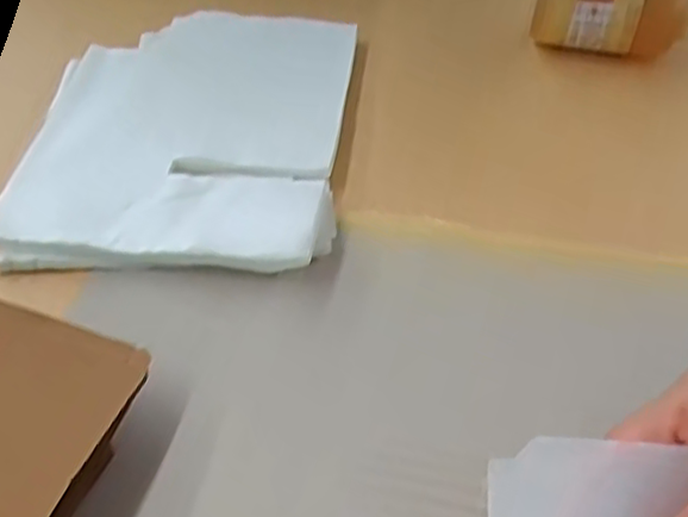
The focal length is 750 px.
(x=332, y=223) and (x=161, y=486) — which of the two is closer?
(x=161, y=486)

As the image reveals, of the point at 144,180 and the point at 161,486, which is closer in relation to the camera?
the point at 161,486

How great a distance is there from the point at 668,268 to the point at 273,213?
206 millimetres

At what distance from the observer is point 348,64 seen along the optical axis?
1.608ft

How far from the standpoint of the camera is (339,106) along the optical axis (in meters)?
0.463

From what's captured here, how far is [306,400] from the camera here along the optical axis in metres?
0.334

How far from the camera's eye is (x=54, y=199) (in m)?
0.395

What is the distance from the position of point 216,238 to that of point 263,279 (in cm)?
3.5

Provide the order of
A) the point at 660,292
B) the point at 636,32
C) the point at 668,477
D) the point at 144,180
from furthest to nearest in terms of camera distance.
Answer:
the point at 636,32, the point at 144,180, the point at 660,292, the point at 668,477

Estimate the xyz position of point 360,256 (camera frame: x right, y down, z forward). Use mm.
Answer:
(8, -1, 391)

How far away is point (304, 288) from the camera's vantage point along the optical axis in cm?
37.7

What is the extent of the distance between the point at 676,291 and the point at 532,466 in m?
0.161

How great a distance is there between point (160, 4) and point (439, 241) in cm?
36.4

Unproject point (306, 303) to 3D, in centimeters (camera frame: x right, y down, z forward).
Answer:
(-1.9, 2.2, 37.2)

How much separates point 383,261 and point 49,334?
6.51 inches

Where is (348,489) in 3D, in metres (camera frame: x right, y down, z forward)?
(0.002, 0.094, 0.305)

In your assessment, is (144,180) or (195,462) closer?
(195,462)

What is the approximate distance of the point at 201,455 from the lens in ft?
1.028

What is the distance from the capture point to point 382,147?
47.6 centimetres

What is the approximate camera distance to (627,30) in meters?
0.496

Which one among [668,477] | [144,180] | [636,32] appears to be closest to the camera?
[668,477]

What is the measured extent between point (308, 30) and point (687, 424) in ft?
1.195

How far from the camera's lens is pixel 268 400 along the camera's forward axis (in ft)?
1.095
